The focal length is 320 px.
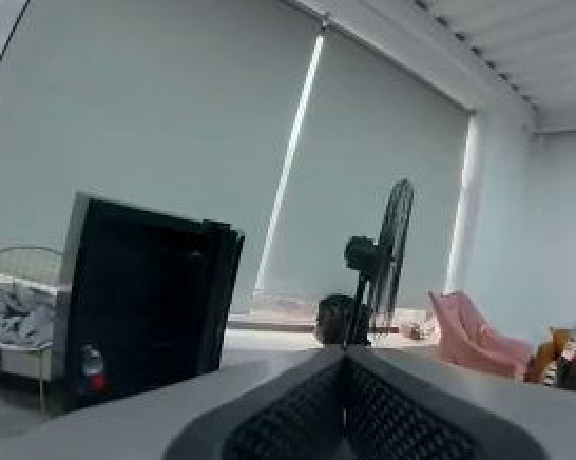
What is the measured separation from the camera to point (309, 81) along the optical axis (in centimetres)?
195.7

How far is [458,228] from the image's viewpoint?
270.0 centimetres

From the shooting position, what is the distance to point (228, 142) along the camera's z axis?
180.1 cm

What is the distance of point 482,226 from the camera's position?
2.60m

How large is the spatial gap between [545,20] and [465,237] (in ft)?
6.44

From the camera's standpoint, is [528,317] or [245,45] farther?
[528,317]

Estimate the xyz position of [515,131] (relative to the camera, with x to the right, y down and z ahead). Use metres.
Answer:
(2.406, -1.005, 2.738)

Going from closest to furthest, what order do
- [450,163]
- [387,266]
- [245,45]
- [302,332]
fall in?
1. [387,266]
2. [245,45]
3. [302,332]
4. [450,163]

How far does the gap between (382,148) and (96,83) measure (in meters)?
1.91

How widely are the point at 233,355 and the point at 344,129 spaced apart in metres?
1.59

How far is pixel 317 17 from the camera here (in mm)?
1908

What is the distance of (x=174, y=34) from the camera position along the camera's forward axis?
158.4 centimetres

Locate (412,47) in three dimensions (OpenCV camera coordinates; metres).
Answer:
(0.950, -1.427, 2.105)

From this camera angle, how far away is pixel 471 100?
2.54 meters

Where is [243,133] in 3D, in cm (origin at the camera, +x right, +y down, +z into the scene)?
(-27.0, -56.1, 183.1)

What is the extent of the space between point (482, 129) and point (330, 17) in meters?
1.82

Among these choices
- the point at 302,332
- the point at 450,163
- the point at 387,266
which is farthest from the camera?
the point at 450,163

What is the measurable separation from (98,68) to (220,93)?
684 mm

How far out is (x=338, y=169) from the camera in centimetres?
212.2

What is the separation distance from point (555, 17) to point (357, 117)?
1.70 m

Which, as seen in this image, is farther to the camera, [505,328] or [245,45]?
[505,328]

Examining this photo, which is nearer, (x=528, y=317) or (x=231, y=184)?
(x=231, y=184)

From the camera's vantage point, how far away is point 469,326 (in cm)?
216.0
